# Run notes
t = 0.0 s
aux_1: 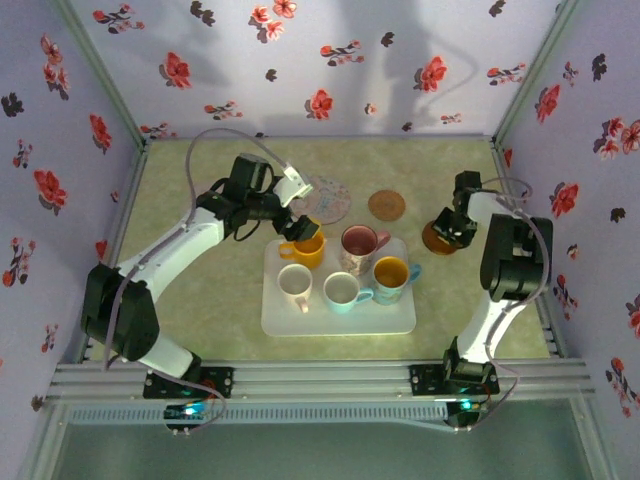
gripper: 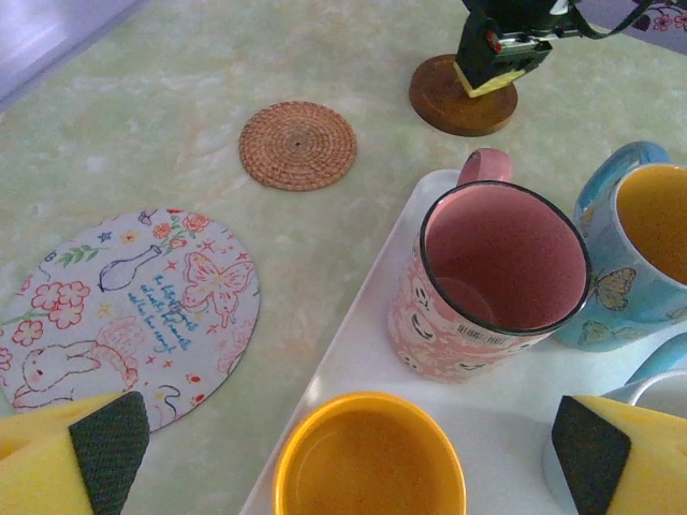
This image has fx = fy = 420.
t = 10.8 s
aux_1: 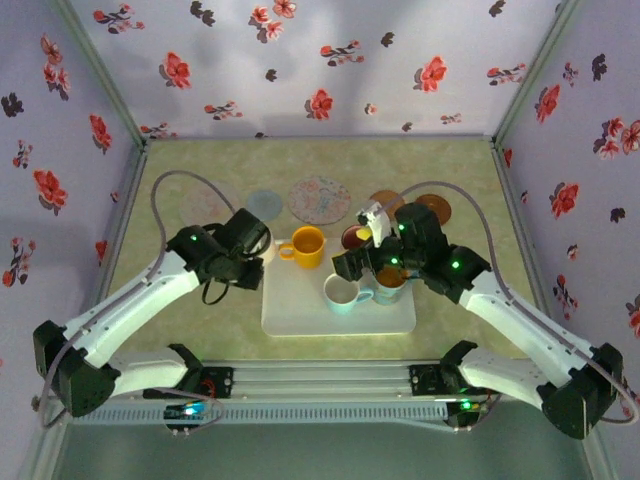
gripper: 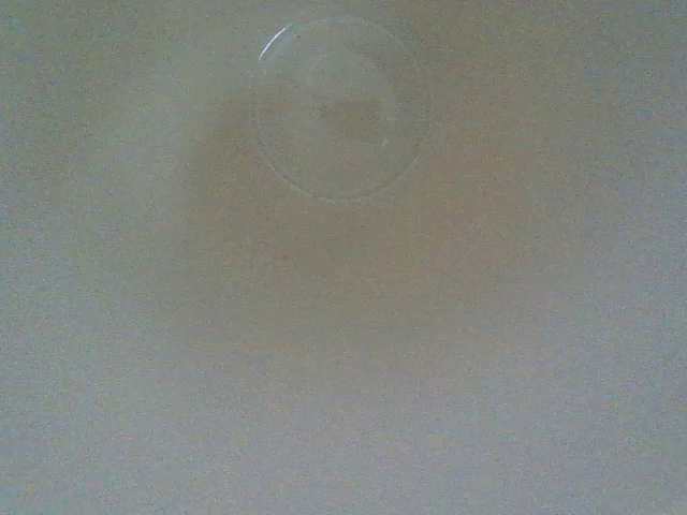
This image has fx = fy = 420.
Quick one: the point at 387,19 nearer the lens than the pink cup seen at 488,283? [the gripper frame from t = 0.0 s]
No
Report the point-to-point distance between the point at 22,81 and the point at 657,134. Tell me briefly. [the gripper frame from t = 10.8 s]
approx 35.5 cm
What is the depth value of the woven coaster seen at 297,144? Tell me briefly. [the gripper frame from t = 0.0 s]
About 38.8 cm from the camera.
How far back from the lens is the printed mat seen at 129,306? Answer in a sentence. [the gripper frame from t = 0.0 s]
It's roughly 30.8 cm from the lens.
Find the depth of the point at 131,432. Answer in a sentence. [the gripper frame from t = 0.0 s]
I'd estimate 9.5 cm.
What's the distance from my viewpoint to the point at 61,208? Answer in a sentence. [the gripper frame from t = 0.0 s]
It's roughly 34.5 cm from the lens.
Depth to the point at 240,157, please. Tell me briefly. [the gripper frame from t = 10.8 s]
23.7 cm from the camera.
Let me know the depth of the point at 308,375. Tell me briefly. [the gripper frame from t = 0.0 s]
Approximately 29.4 cm.
